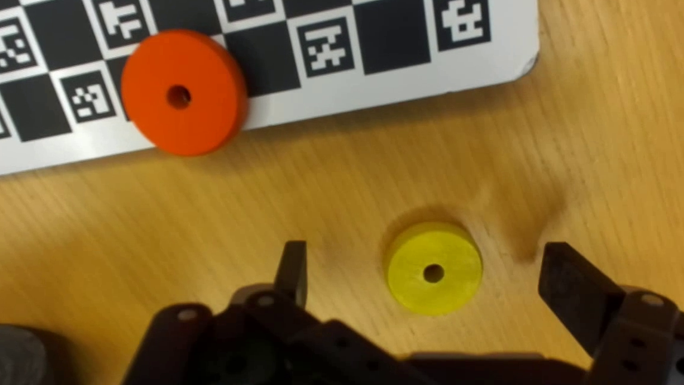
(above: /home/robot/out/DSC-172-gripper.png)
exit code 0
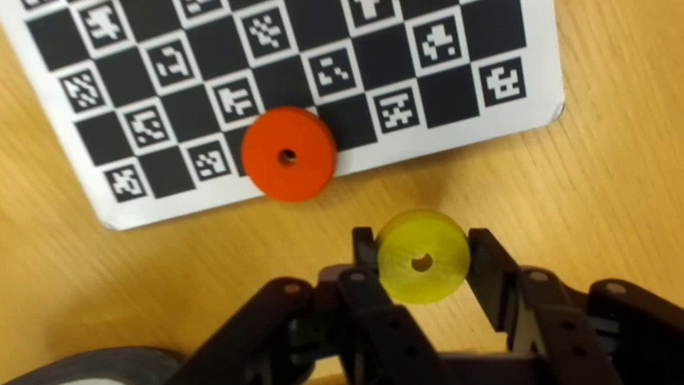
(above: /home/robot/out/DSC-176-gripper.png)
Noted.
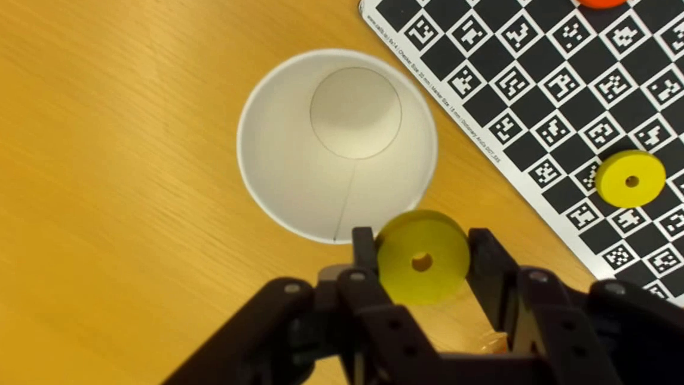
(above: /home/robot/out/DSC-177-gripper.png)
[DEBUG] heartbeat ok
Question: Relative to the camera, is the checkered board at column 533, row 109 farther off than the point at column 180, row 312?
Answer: No.

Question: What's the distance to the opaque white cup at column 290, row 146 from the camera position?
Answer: Around 0.246m.

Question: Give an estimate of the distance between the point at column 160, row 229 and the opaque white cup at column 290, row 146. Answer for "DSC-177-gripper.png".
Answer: Around 0.161m.

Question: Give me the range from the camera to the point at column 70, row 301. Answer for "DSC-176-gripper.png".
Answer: Around 0.219m.

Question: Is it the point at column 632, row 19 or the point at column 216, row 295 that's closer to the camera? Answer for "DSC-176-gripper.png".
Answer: The point at column 632, row 19.

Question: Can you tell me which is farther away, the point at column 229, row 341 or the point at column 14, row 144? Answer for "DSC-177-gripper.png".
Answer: The point at column 14, row 144.

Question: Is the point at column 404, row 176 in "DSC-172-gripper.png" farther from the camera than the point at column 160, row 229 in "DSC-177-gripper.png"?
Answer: No.

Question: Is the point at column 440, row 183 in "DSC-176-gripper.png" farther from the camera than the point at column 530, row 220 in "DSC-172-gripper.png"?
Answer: Yes.

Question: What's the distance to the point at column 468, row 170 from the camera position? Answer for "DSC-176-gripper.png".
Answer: Around 0.193m.

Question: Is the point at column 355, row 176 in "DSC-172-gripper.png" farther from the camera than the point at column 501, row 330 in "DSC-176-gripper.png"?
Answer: Yes.

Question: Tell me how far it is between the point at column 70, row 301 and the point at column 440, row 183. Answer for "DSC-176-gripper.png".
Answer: Around 0.190m.

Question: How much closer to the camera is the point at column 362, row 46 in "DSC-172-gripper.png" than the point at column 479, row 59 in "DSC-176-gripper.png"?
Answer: 0.030m.

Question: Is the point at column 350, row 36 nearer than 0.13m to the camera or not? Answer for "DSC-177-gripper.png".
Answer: No.

